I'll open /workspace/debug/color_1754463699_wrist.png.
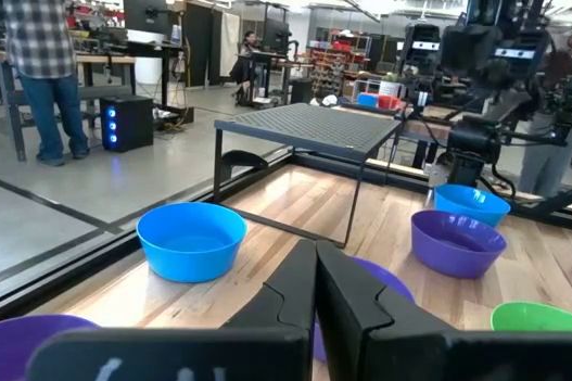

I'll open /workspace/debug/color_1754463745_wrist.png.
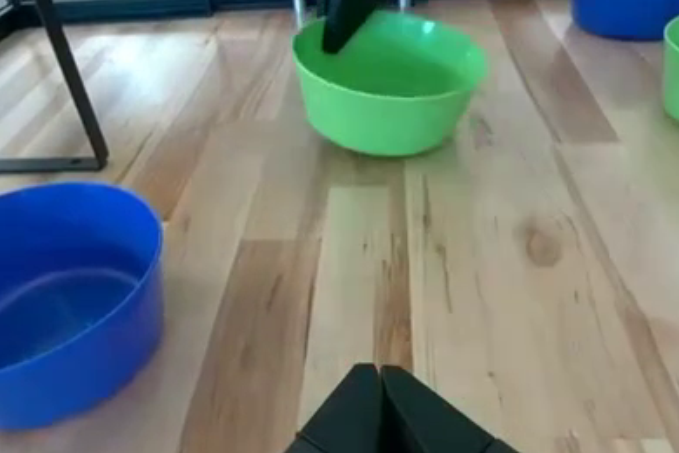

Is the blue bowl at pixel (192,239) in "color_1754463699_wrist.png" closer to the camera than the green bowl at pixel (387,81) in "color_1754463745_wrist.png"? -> No.
